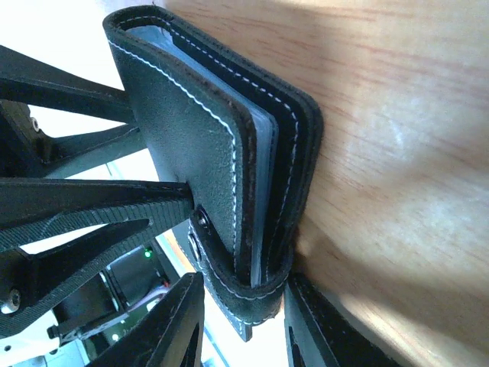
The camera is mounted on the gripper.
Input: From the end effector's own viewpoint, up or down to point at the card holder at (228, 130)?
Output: up
